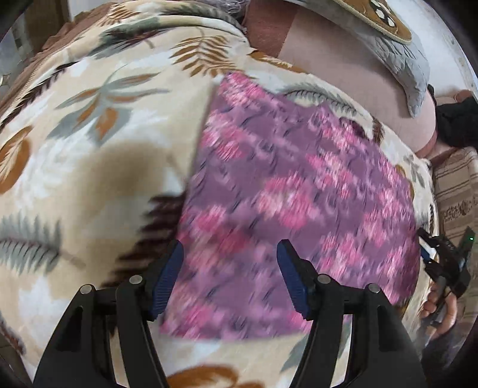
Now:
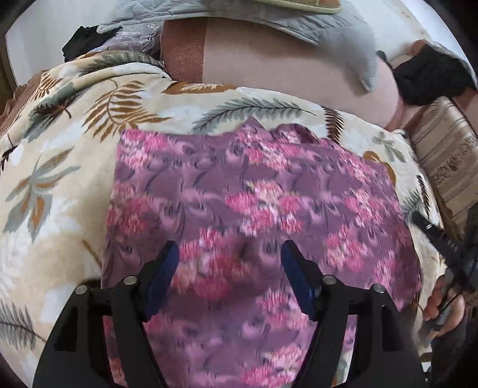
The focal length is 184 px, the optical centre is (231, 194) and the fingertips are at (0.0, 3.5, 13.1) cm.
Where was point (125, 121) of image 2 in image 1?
[215, 66]
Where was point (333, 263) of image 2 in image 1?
[365, 233]
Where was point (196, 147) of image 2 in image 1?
[287, 108]
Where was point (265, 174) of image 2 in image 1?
[332, 148]
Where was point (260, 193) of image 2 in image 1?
[328, 161]
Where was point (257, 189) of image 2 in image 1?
[326, 157]
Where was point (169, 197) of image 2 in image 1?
[264, 137]
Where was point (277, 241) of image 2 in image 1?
[335, 200]
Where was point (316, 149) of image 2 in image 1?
[367, 145]
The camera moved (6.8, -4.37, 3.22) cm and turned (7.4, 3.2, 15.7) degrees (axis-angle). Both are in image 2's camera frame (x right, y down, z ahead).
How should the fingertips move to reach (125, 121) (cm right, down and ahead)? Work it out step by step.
Same point in image 1: (215, 66)
Lens distortion: too large to triangulate
Estimated depth: about 21.9 cm
Right of the camera: about -15.4 cm
Down from the camera: about -10.7 cm
Offset = (right, down, depth) - fingertips = (-15.4, -10.7, 21.9) - (0.0, 3.5, 13.1) = (-15.4, -14.2, 8.8) cm
Between the fingers? no
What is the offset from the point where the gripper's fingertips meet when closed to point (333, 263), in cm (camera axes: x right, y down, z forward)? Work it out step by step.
Same point in image 1: (365, 233)
Lens distortion: too large to triangulate
Estimated depth: about 15.7 cm
Right of the camera: about 10.4 cm
Down from the camera: about 7.0 cm
Offset = (right, down, depth) - fingertips = (10.4, 7.0, 15.7) - (0.0, 3.5, 13.1) = (10.4, 3.5, 2.6) cm
Between the fingers? no
